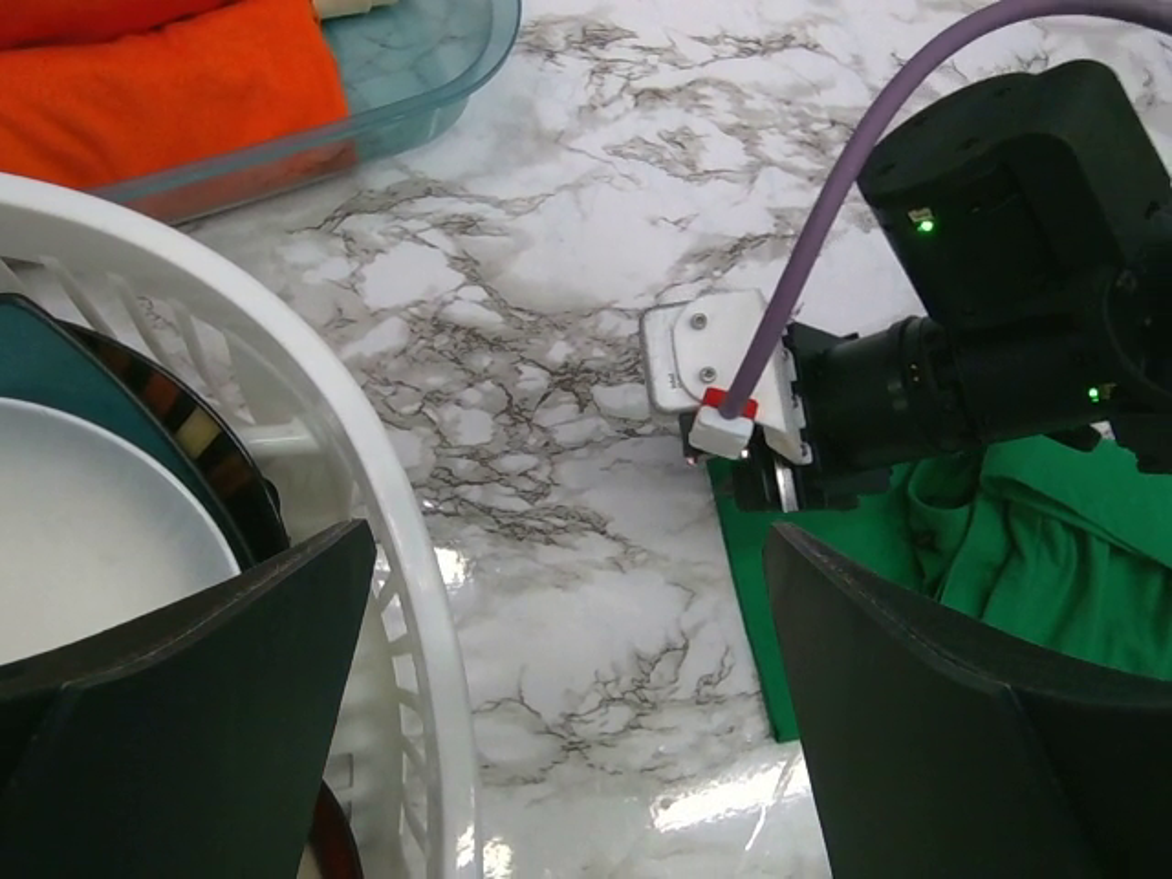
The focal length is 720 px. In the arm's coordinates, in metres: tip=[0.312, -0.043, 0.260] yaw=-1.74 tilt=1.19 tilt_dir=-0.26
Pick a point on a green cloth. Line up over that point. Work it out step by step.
Green cloth: at (1039, 539)
Going straight down, the gripper lands at: (480, 619)
Offset right in the image ≈ 0.303 m
Offset up in the image ≈ 0.043 m
Image right, in the arm's axes = (cos(yaw), sin(yaw)) = (cos(-1.74), sin(-1.74)) = (-0.168, -0.986)
Image up, in the arm's axes = (-sin(yaw), cos(yaw)) = (0.986, -0.168)
Move = offset right × image right + offset up × image up = 0.303 × (-0.168, -0.986) + 0.043 × (0.986, -0.168) = (-0.009, -0.306) m
Target = tip + move = (0.312, -0.043) + (-0.009, -0.306) = (0.303, -0.349) m
Distance to move = √((-0.009)² + (-0.306)²) = 0.306 m
Lined up to begin with (within 0.02 m)? 0.306 ≥ 0.02, so no
